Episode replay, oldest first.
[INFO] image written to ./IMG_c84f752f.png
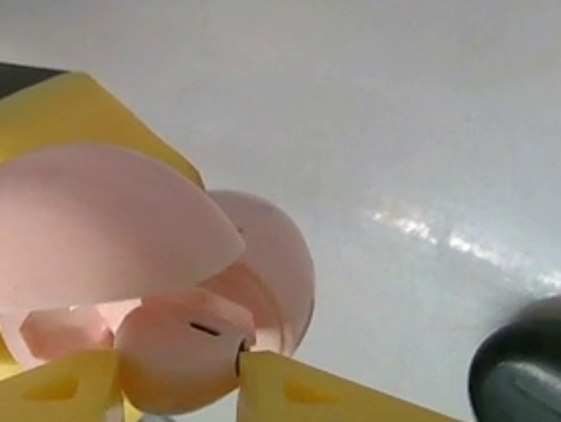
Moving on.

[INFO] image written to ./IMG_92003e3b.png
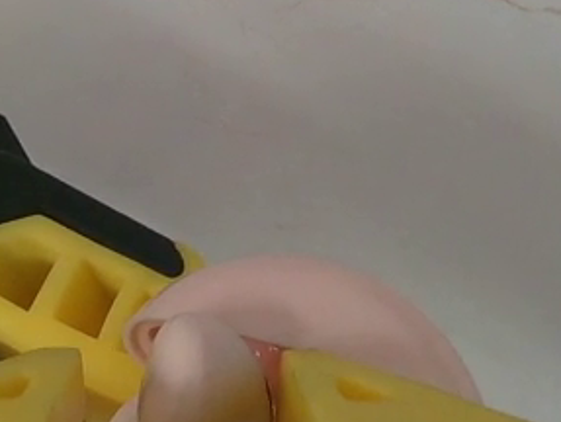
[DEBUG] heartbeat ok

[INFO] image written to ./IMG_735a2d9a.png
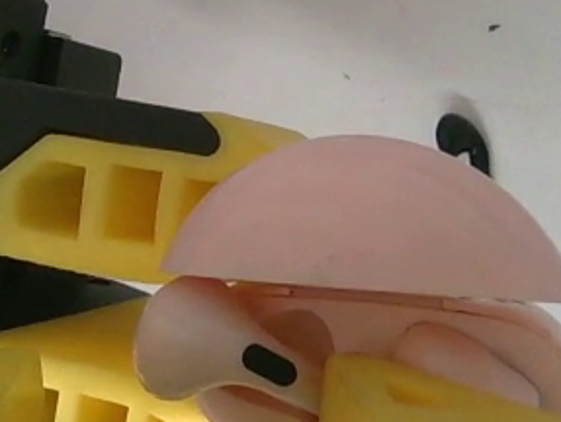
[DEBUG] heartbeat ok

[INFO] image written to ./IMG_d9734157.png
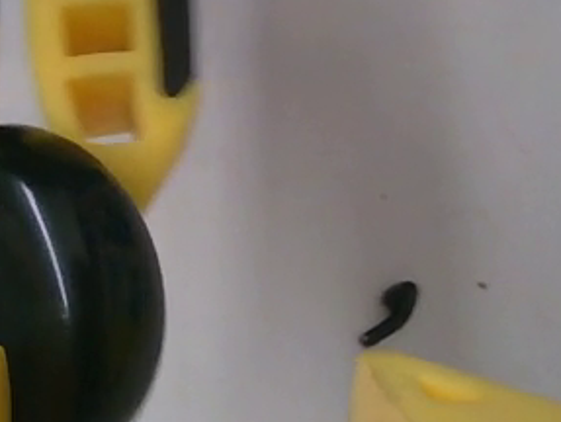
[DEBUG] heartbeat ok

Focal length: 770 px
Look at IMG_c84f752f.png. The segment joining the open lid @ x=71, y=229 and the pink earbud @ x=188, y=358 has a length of 21 mm.
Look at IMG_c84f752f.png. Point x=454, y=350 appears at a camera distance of 277 mm.
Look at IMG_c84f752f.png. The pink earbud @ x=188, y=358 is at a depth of 93 mm.
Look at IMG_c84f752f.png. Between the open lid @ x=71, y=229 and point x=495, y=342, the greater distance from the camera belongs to point x=495, y=342.
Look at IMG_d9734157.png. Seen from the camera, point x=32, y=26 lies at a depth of 110 mm.
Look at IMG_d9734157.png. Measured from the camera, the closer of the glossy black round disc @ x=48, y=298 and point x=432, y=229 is the glossy black round disc @ x=48, y=298.
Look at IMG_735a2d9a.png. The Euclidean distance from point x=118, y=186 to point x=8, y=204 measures 16 mm.
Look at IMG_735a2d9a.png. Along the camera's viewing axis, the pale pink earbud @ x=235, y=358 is 93 mm out.
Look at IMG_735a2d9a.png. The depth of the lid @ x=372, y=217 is 84 mm.
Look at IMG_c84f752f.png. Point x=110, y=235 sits 88 mm from the camera.
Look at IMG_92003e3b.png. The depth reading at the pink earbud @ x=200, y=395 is 91 mm.
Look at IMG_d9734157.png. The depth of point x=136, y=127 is 118 mm.
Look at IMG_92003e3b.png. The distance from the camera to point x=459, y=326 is 278 mm.
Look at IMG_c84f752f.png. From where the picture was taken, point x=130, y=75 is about 342 mm away.
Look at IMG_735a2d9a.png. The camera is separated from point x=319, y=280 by 83 mm.
